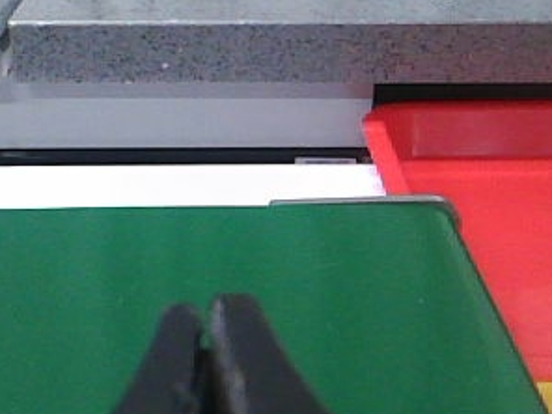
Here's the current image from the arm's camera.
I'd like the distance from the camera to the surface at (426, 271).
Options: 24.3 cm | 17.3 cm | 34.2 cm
34.2 cm
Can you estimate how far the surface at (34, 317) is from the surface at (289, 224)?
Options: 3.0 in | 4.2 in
4.2 in
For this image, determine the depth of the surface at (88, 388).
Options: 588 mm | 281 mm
281 mm
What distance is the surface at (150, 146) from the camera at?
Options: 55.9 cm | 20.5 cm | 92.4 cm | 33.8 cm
55.9 cm
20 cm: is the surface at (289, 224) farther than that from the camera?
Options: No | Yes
Yes
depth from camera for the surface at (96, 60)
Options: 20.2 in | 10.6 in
20.2 in
